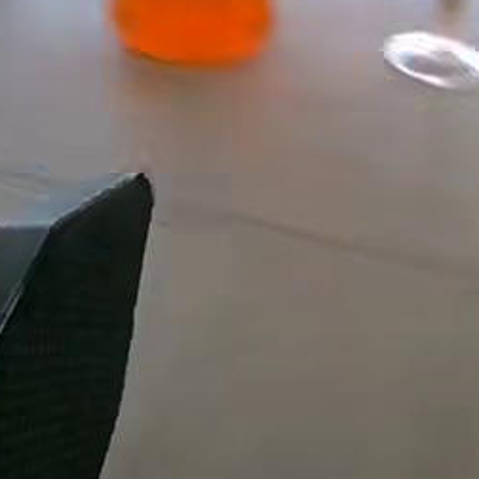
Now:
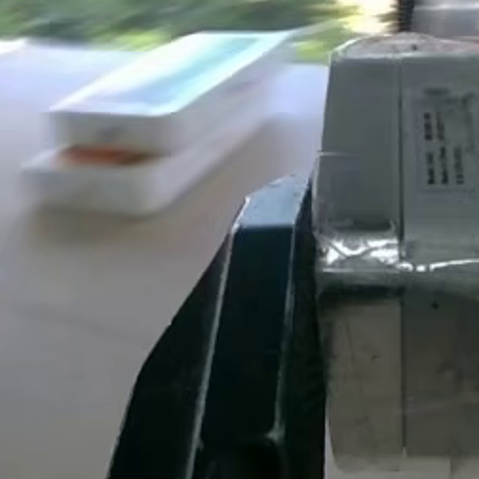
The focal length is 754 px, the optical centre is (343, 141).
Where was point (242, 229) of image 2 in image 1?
on the gripper
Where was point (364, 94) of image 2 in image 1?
moved
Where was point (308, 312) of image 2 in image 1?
on the gripper
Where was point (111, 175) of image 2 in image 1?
out of view
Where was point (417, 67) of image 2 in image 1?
moved
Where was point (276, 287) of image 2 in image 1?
on the gripper
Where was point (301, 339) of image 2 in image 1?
on the gripper
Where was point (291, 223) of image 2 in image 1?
on the gripper
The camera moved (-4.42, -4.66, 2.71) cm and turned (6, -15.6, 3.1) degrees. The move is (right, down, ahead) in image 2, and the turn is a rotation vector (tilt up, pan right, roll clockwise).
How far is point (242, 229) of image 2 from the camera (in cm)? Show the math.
In image 1: it moves with the camera, so can't triangulate
Depth by eye ≈ 7.5 cm
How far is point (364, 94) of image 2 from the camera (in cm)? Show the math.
In image 1: it moved, so can't triangulate
Depth by eye ≈ 9.5 cm
